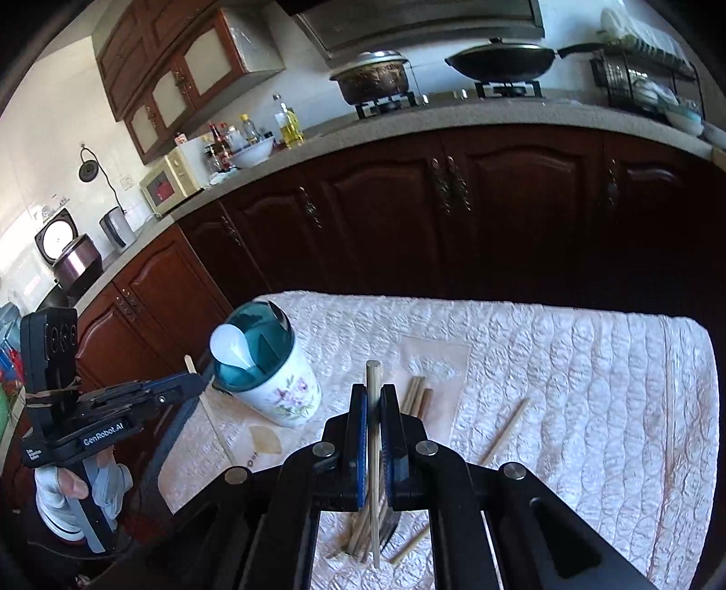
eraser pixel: Not in the image.
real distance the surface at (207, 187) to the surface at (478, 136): 40.6 inches.
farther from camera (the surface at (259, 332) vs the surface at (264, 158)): The surface at (264, 158).
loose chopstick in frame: 1.
